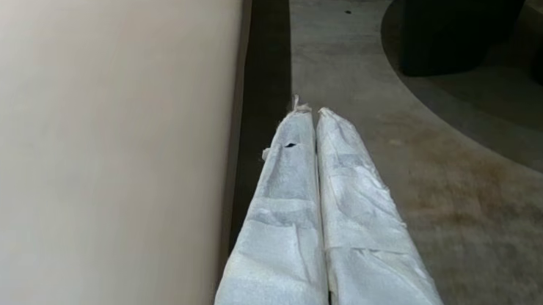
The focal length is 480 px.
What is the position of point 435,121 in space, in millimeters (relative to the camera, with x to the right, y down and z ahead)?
(392, -74, 1138)

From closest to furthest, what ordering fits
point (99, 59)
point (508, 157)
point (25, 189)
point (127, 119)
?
point (25, 189)
point (127, 119)
point (99, 59)
point (508, 157)

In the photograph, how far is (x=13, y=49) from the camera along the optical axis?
1.754 feet

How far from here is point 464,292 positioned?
32.33 inches

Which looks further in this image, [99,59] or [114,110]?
[99,59]

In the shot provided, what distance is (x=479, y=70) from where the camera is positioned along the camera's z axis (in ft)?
4.249

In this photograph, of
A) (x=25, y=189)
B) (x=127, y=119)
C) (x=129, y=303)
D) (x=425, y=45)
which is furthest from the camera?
(x=425, y=45)

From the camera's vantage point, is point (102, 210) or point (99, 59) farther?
point (99, 59)

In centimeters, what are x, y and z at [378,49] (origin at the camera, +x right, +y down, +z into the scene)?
(30.5, -29.3, 135.1)

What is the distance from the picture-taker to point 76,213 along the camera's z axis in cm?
38.3

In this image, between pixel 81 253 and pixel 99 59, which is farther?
pixel 99 59

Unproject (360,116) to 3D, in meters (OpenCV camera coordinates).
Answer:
(0.211, -0.086, 1.131)

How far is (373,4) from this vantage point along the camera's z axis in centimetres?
153.9

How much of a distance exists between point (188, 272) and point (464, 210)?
73.9 cm

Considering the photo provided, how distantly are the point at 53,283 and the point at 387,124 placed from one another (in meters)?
0.907

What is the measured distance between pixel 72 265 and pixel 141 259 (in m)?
0.050

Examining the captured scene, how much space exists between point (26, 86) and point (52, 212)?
17.6cm

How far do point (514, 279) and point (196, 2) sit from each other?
0.716 meters

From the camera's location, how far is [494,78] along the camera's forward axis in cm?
127.1

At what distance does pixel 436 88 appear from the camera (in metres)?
1.232

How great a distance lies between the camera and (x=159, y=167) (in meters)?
0.426

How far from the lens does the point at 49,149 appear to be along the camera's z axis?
0.429 m

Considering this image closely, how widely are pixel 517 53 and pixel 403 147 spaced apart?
1.861 ft
